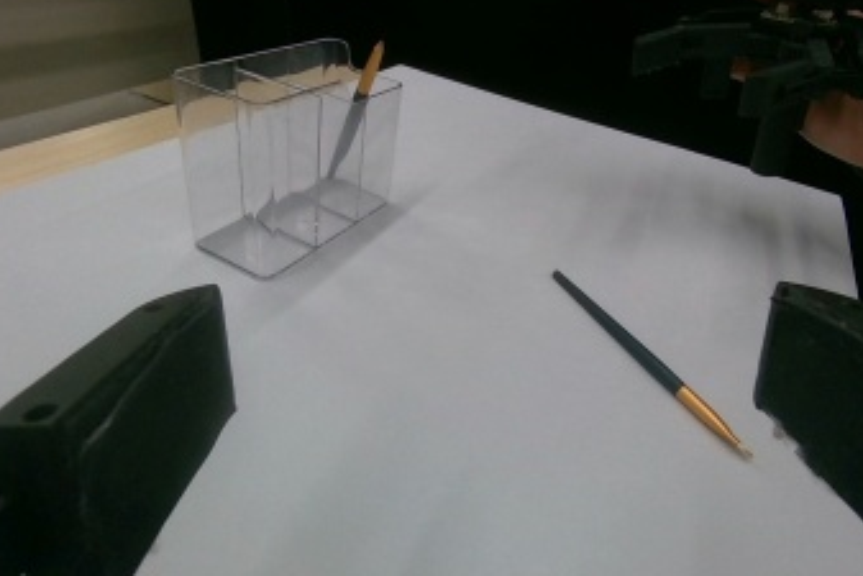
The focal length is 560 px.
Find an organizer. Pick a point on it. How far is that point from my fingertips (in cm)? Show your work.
Where the fingertips would meet: pixel (485, 305), depth ≈ 11.4 cm
Organizer: pixel (288, 147), depth ≈ 27.7 cm
Forward = object depth - fingertip depth = 27.7 - 11.4 = 16.3 cm
Right of the fingertips ≈ -8.5 cm
Down from the fingertips ≈ -6.8 cm
Straight-line distance = sqrt(forward^2 + right^2 + down^2) = sqrt(16.3^2 + (-8.5)^2 + (-6.8)^2) = 19.6 cm
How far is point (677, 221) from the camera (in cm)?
43.8
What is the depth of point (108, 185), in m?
0.366
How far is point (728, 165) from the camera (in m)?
0.556
